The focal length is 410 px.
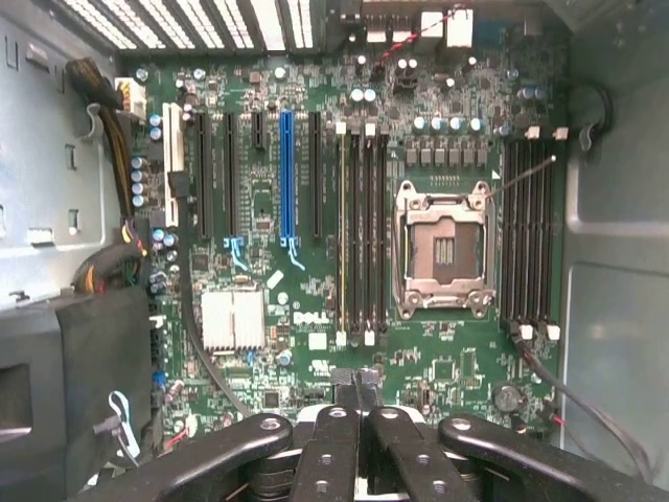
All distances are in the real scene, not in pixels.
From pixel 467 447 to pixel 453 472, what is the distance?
0.017 metres

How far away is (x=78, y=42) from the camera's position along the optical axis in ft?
0.830

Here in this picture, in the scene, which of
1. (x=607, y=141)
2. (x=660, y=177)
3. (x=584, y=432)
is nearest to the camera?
(x=660, y=177)

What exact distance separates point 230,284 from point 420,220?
150 mm

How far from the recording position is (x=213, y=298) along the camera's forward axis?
304mm

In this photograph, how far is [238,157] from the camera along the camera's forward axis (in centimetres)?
30.2

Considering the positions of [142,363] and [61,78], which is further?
[142,363]

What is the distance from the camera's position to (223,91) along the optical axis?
0.987 feet

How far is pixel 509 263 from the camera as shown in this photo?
0.309m

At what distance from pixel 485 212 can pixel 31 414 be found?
0.297 m

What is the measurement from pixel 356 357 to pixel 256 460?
0.229 meters

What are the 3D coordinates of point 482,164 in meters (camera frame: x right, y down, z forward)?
(0.111, -0.068, 0.306)

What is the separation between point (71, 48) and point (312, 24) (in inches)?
5.76

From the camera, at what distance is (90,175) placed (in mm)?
265

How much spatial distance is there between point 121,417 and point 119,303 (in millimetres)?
68

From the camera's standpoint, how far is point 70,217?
0.246 meters

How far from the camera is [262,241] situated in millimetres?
309

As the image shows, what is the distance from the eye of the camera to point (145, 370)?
28.3 cm

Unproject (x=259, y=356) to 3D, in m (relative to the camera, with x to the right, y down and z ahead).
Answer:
(-0.056, 0.076, 0.315)

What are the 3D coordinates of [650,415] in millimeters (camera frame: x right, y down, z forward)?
(181, 91, 233)

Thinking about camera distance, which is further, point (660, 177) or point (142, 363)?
point (142, 363)

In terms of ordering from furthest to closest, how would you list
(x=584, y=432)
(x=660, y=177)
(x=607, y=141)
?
(x=584, y=432)
(x=607, y=141)
(x=660, y=177)

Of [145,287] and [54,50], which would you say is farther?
[145,287]
